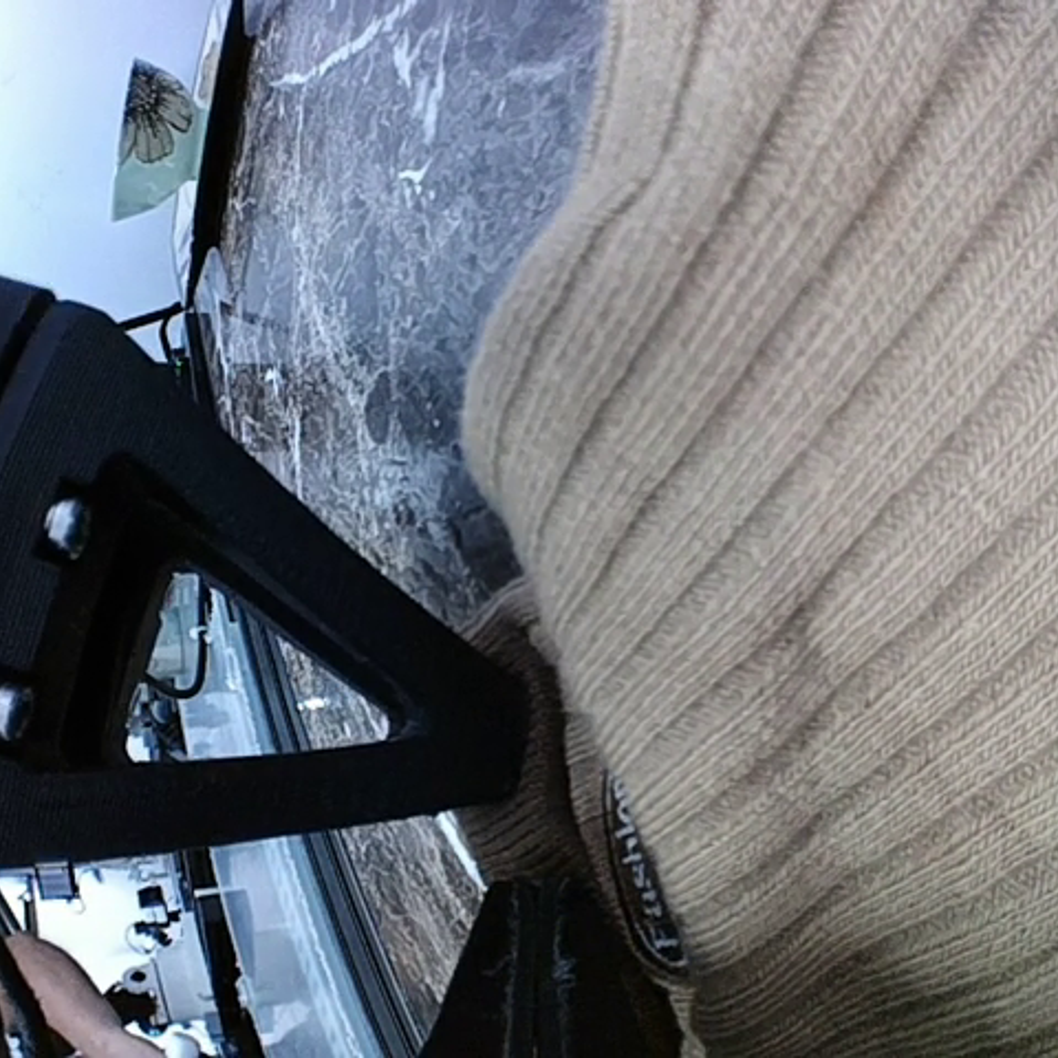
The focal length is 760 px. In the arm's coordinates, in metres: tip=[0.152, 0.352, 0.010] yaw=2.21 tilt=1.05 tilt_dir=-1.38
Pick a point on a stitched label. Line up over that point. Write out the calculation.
Stitched label: at (640, 893)
Where the gripper would land: (537, 913)
Offset right in the picture ≈ 0.016 m
Offset up in the picture ≈ 0.009 m
Picture right, in the arm's axes = (cos(yaw), sin(yaw)) = (cos(2.21), sin(2.21)) = (-0.597, 0.803)
Picture up, in the arm's axes = (-sin(yaw), cos(yaw)) = (-0.803, -0.597)
Move = offset right × picture right + offset up × picture up = 0.016 × (-0.597, 0.803) + 0.009 × (-0.803, -0.597) = (-0.017, 0.007) m
Goal = tip + move = (0.152, 0.352) + (-0.017, 0.007) = (0.135, 0.359) m
Distance to move = √((-0.017)² + 0.007²) = 0.018 m
Lined up to begin with (within 0.02 m)? 0.018 < 0.02, so yes
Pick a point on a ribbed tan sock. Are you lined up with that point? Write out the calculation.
Ribbed tan sock: at (860, 428)
Where the gripper would land: (537, 913)
Offset right in the picture ≈ 0.046 m
Offset up in the picture ≈ 0.062 m
Picture right, in the arm's axes = (cos(yaw), sin(yaw)) = (cos(2.21), sin(2.21)) = (-0.597, 0.803)
Picture up, in the arm's axes = (-sin(yaw), cos(yaw)) = (-0.803, -0.597)
Move = offset right × picture right + offset up × picture up = 0.046 × (-0.597, 0.803) + 0.062 × (-0.803, -0.597) = (-0.077, 0.000) m
Goal = tip + move = (0.152, 0.352) + (-0.077, 0.000) = (0.075, 0.352) m
Distance to move = √((-0.077)² + 0.000²) = 0.077 m
Lined up (within 0.02 m)? 0.077 ≥ 0.02, so no
